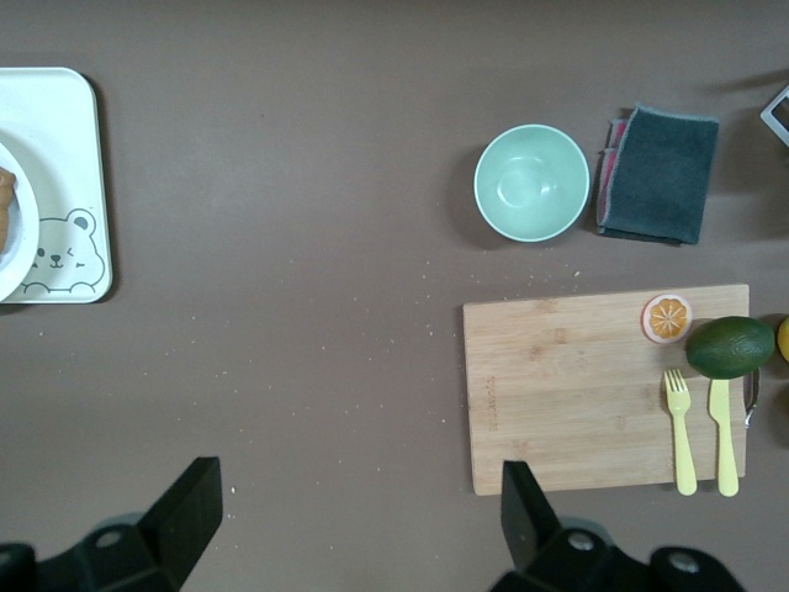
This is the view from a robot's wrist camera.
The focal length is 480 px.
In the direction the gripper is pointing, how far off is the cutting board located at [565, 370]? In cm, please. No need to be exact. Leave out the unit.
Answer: 39
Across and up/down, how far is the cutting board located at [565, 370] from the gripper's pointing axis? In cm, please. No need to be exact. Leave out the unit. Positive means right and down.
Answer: (21, 7)
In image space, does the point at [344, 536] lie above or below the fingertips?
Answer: below
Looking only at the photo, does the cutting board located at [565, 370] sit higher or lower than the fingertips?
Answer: higher
